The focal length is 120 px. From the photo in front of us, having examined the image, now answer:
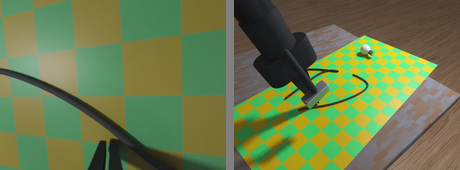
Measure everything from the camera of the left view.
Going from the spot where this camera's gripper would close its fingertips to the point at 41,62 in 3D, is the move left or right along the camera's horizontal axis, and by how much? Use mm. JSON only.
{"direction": "left", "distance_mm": 57}

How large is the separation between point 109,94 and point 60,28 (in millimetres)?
63

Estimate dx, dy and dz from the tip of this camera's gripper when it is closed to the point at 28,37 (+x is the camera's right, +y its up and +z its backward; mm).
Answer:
(-68, 84, -16)

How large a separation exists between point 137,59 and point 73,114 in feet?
0.21

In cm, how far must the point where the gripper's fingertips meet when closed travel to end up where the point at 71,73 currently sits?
6.0

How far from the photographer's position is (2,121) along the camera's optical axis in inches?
4.84

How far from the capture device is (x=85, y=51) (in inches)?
3.57

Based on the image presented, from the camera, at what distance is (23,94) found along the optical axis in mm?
112

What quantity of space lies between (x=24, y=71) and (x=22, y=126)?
51 millimetres

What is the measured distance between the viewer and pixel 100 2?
0.278 feet

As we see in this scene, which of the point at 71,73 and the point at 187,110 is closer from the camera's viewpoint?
the point at 187,110

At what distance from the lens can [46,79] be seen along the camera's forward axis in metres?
0.10

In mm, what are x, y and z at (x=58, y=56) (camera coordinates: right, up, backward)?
(-43, 22, -98)

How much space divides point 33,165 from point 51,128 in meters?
0.04

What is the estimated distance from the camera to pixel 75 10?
90 mm

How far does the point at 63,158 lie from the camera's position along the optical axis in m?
0.10

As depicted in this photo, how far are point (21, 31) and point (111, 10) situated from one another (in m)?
0.08

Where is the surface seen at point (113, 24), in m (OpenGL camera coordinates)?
(0.000, 0.041, -0.083)

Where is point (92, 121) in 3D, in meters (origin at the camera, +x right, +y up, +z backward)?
(-0.016, -0.028, -0.094)

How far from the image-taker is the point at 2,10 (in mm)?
110

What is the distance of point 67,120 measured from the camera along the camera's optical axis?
0.330ft

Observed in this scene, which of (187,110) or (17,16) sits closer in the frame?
(187,110)

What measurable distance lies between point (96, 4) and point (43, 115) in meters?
0.10
